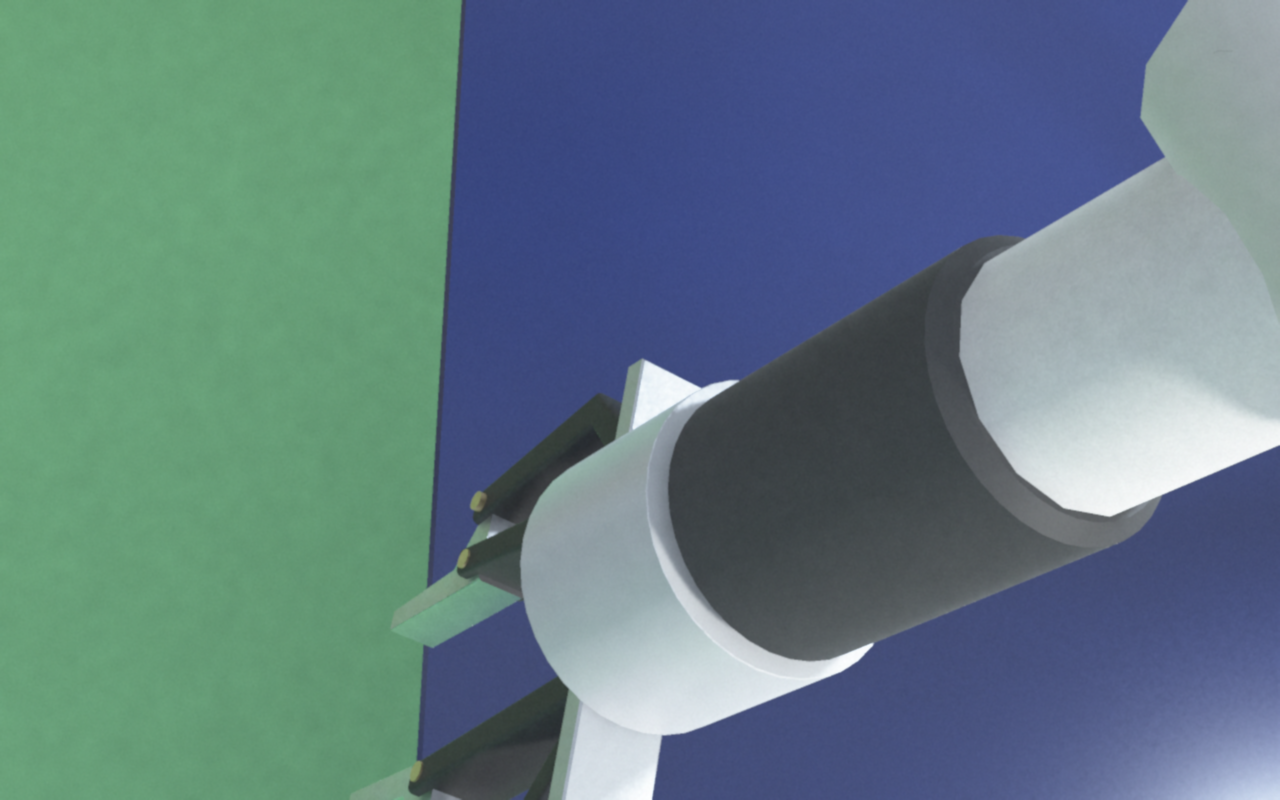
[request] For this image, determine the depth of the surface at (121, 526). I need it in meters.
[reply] 1.369 meters.
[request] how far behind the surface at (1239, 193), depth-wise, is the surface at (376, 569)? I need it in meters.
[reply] 1.104 meters.
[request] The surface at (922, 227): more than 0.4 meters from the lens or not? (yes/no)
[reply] Yes.
